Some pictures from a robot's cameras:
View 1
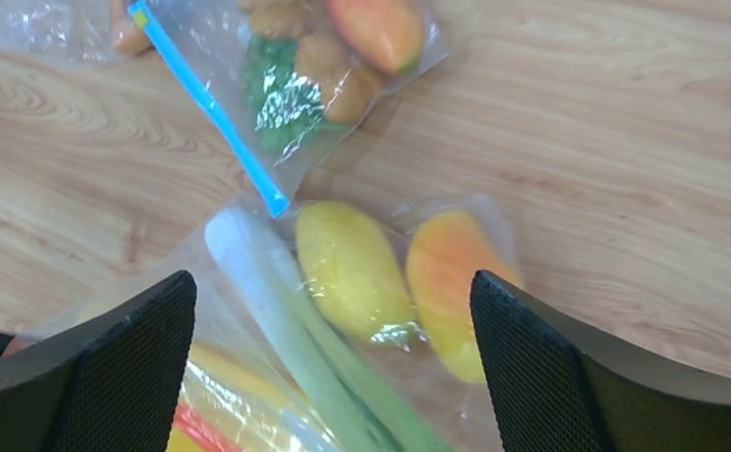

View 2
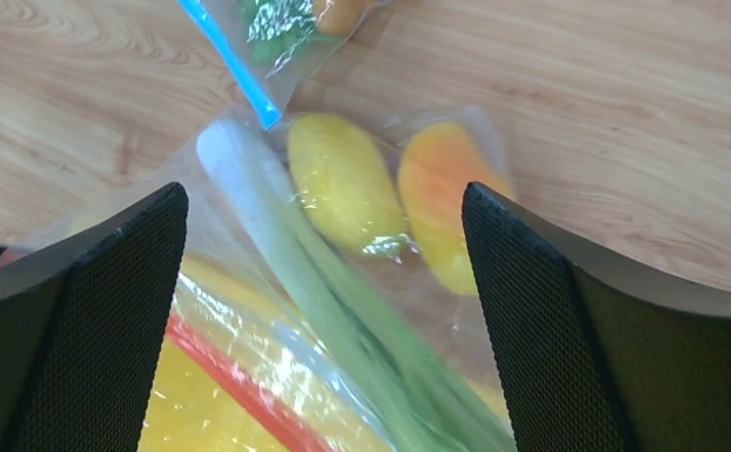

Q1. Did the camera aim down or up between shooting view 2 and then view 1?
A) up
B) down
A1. A)

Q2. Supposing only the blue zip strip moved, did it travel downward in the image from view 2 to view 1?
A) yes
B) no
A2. A)

